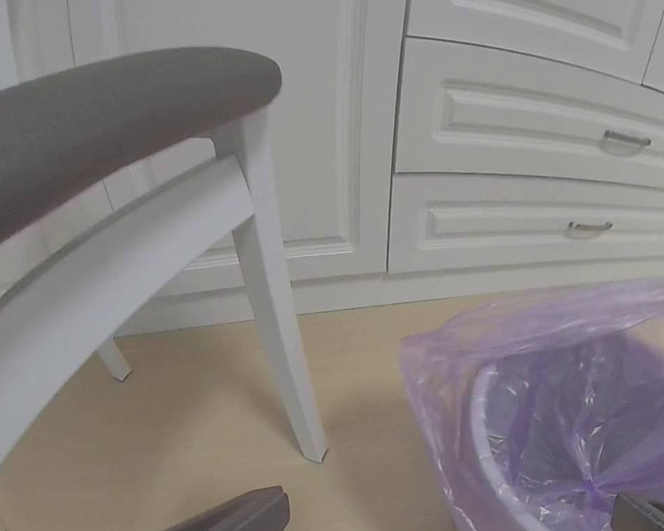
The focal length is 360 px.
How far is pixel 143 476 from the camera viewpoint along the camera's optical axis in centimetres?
43.8

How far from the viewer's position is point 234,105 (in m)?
0.16

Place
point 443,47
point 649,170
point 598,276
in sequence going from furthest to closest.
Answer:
point 598,276, point 649,170, point 443,47

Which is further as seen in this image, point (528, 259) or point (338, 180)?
point (528, 259)

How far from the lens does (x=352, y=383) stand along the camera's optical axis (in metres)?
0.54

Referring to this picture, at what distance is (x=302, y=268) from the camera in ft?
1.97

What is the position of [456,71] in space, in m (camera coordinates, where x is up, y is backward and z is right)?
(0.257, -0.426, 0.145)

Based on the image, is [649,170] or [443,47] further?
[649,170]

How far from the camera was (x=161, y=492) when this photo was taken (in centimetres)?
41.8

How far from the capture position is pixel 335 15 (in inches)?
15.46

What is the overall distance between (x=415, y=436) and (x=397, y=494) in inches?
3.44

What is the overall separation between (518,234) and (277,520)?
24.44 inches

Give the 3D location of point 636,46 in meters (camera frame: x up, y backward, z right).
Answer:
(0.365, -0.383, 0.428)

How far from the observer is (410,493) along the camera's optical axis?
0.38 metres

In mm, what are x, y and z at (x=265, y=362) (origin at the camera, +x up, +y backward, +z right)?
(-153, -586, -112)

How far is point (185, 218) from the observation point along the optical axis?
0.19 metres

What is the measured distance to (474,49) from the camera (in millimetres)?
408

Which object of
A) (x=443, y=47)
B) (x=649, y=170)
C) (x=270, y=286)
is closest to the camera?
(x=270, y=286)

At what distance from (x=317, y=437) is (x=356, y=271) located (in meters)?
0.29

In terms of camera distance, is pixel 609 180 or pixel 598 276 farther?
pixel 598 276

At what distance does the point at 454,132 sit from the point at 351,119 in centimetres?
14.3

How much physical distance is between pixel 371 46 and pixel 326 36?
2.15 inches

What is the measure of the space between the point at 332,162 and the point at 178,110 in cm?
37.5
